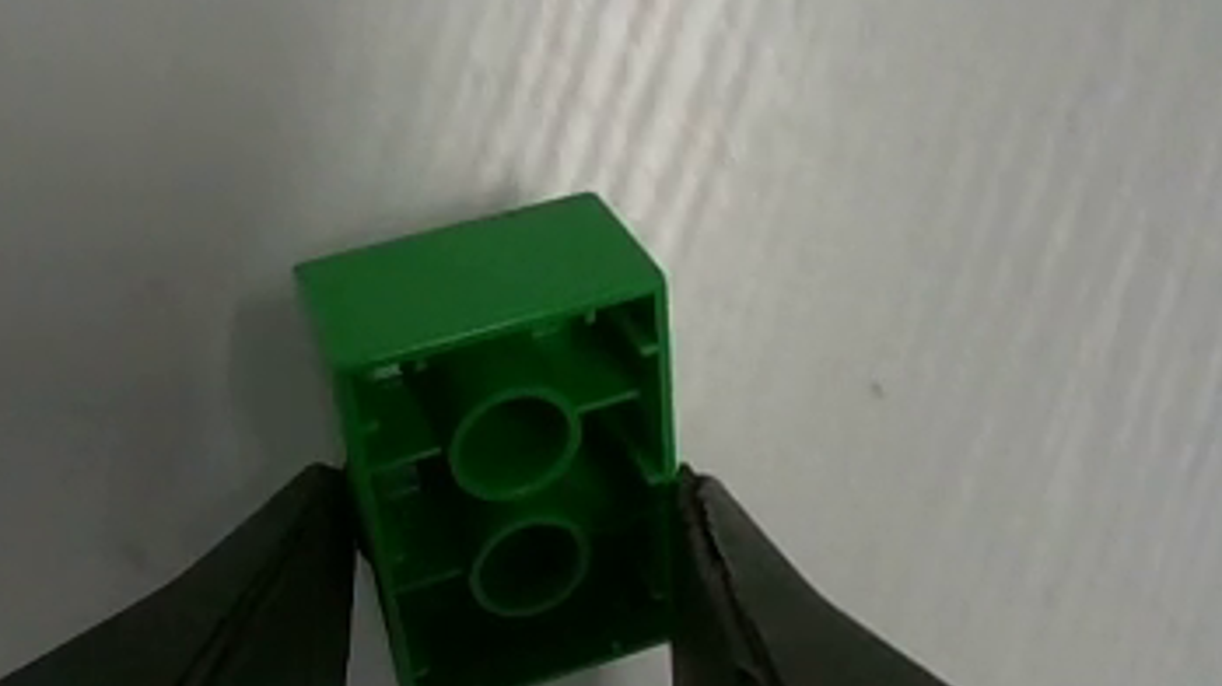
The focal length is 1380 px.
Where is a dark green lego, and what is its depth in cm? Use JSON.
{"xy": [495, 351], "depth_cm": 12.7}
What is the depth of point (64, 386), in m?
0.158
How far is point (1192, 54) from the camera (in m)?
0.175
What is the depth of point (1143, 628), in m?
0.184
